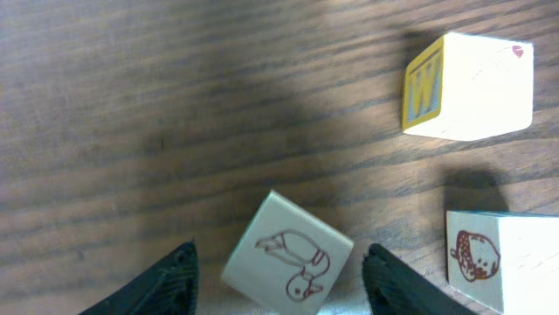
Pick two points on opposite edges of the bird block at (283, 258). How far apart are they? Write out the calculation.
Physical size ≈ 3.0 cm
Opposite edges: (244, 234), (331, 287)
Apparent size = sqrt((331 - 244)^2 + (287 - 234)^2) = 102 px
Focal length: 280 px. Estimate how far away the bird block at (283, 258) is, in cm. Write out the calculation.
Depth = focal length * physical size / apparent size = 280 * 3.0 / 102 = 8.2 cm
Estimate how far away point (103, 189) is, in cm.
11.3
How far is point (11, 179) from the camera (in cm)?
11.2
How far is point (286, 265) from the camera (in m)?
0.084
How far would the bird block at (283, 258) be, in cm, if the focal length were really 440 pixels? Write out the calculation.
Depth = focal length * physical size / apparent size = 440 * 3.0 / 102 = 12.9 cm
